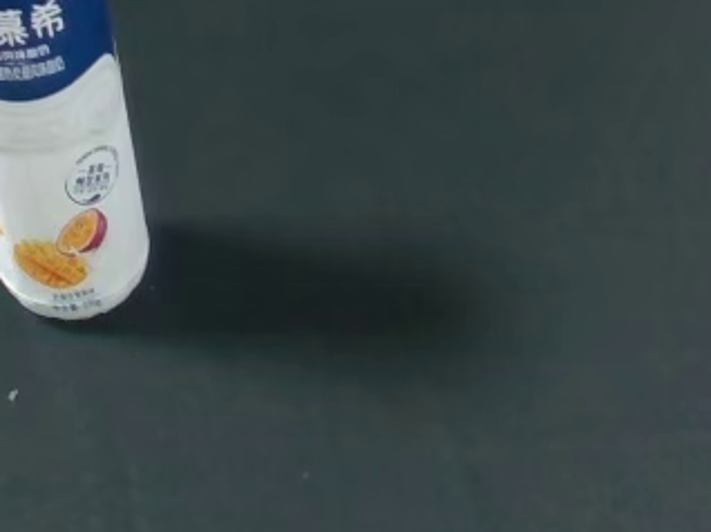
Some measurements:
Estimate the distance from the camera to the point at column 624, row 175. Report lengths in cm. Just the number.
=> 51.0
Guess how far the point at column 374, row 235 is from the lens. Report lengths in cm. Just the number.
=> 48.5
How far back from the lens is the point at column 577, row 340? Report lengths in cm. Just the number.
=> 45.7
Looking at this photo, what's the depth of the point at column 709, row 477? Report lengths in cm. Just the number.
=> 42.3
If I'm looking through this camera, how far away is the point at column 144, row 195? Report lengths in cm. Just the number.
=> 49.4
